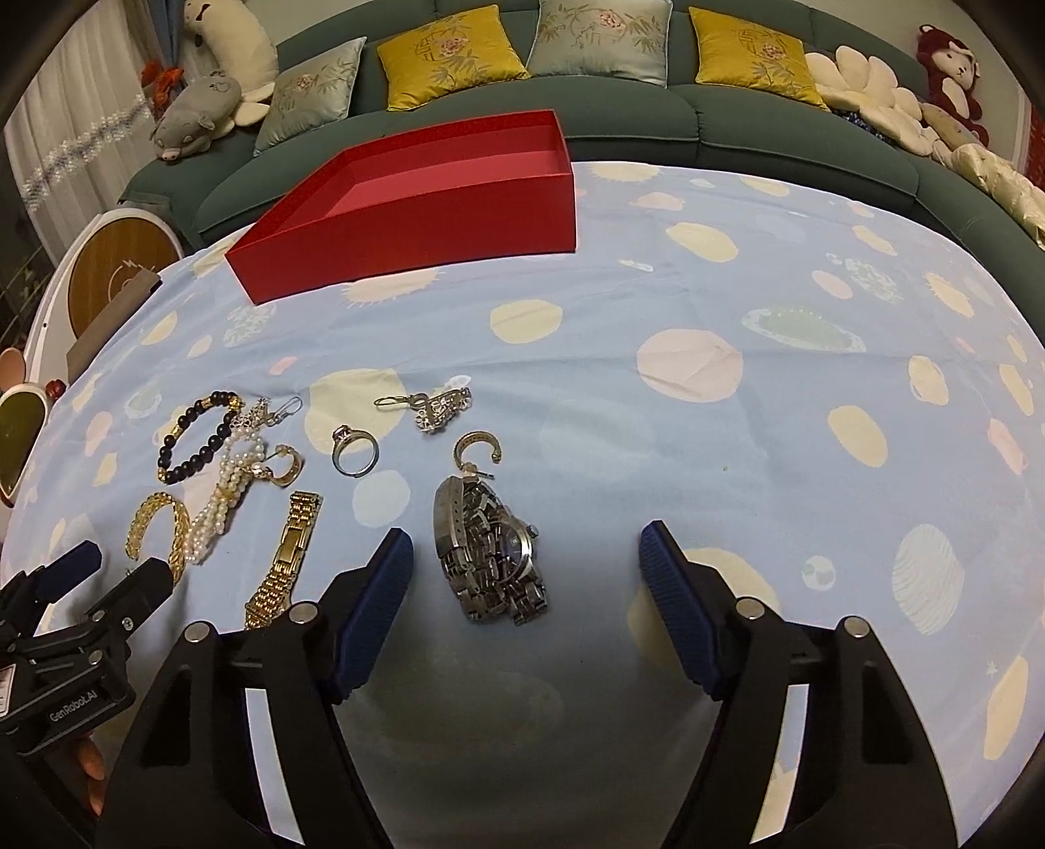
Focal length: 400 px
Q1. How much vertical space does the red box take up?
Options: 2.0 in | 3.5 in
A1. 2.0 in

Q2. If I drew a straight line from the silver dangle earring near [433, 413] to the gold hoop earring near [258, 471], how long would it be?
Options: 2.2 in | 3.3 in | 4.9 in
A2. 3.3 in

